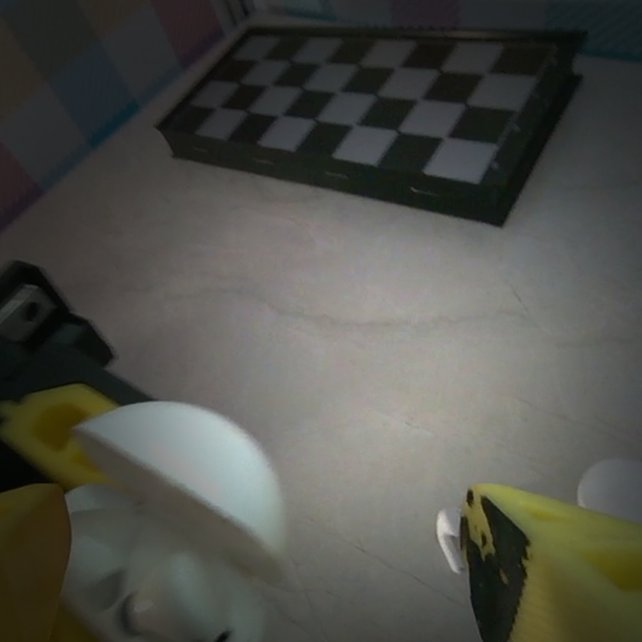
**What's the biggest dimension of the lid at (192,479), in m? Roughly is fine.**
0.04

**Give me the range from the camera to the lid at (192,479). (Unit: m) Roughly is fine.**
0.09

